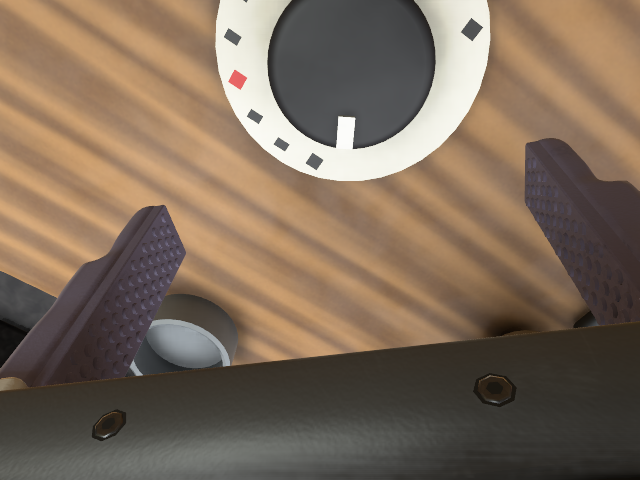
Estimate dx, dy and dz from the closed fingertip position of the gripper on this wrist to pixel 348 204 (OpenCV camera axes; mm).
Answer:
(8, -6, 84)

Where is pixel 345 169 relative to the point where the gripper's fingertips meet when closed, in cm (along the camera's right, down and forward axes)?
(0.5, -2.0, 6.8)

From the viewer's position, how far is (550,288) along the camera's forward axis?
0.254 m

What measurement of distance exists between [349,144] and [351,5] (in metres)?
0.047

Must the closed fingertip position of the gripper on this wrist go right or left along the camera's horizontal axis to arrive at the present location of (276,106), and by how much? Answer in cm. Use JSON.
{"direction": "left", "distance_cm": 2.5}

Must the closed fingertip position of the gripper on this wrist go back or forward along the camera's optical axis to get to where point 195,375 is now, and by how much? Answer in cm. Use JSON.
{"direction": "back", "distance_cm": 8.2}

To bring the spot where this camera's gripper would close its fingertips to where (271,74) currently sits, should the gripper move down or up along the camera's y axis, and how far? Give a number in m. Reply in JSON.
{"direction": "up", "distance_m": 0.047}

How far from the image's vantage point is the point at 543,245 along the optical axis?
242mm

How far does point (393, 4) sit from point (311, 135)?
53mm

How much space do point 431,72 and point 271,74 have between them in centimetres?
5.6

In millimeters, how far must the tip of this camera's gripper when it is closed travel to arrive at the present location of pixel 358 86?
48

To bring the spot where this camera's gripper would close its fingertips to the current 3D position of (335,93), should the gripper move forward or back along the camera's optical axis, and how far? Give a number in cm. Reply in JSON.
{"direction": "forward", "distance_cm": 2.2}

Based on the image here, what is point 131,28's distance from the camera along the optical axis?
0.200 m

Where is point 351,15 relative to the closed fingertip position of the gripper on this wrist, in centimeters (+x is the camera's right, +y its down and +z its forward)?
(0.4, -6.3, 0.9)

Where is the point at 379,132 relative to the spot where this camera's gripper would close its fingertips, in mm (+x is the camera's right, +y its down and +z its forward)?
(16, -28, 28)

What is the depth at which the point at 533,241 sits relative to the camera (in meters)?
0.241

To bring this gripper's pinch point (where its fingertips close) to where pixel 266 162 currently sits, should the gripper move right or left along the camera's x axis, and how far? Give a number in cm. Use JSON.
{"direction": "left", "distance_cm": 3.2}

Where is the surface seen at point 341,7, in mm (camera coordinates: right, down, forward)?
(7, -77, 160)

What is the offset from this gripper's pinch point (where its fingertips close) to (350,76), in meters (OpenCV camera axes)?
(0.004, -0.046, 0.018)

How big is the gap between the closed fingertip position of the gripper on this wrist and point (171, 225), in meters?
0.056
